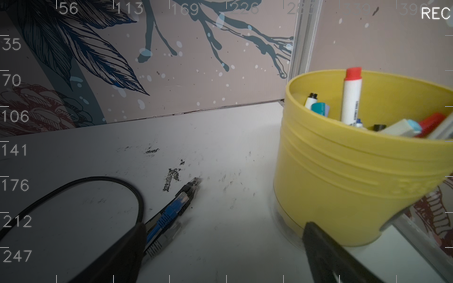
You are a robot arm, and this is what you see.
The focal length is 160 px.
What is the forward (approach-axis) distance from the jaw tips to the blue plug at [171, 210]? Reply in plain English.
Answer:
I'd say 7.4 centimeters.
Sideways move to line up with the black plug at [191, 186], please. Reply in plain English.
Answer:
Best guess: 5.0 centimeters left.
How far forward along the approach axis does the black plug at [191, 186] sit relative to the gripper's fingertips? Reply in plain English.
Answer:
12.5 centimeters along the approach axis.
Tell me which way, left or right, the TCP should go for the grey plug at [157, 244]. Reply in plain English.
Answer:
For the grey plug at [157, 244], it's left.
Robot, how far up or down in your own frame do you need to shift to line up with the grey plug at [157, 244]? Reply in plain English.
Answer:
9.2 centimeters down relative to the gripper axis.
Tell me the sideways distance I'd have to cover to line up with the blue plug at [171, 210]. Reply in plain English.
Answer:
Best guess: 6.3 centimeters left.
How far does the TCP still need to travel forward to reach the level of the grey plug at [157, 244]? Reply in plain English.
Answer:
About 4.8 centimeters along the axis.
